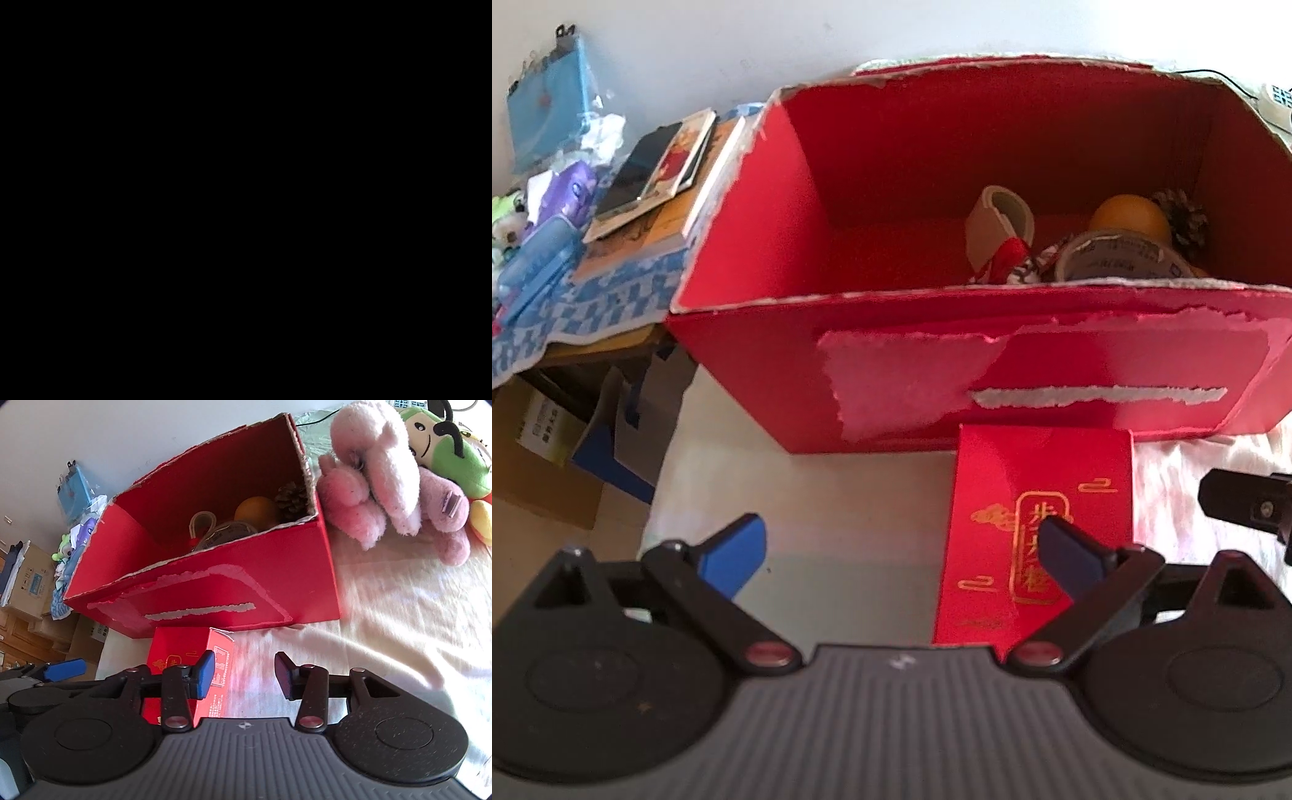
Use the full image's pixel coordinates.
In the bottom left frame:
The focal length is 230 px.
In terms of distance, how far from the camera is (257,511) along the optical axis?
0.249 meters

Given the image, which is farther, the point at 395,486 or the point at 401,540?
the point at 401,540

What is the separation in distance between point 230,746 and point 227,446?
287mm

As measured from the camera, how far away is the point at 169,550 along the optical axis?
385 mm

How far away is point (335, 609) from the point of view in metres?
0.187

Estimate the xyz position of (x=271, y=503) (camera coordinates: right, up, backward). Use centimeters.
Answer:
(3.1, 11.4, -25.3)

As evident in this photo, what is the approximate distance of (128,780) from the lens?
33 mm

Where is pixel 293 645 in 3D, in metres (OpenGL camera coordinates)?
(0.046, -0.044, -0.214)

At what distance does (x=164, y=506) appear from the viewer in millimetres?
323

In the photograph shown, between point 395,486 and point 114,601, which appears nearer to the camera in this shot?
point 395,486

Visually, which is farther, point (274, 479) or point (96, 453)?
point (96, 453)

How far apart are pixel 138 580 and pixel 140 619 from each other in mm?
89

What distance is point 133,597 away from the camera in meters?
0.181

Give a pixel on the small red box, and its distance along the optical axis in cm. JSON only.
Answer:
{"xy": [177, 646], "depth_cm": 21.5}

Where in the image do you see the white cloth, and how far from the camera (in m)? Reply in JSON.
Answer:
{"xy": [399, 622], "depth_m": 0.175}

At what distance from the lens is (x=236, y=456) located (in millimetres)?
245

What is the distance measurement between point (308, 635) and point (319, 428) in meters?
0.451

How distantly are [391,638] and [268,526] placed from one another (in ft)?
0.569

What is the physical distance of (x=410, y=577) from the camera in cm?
18.7
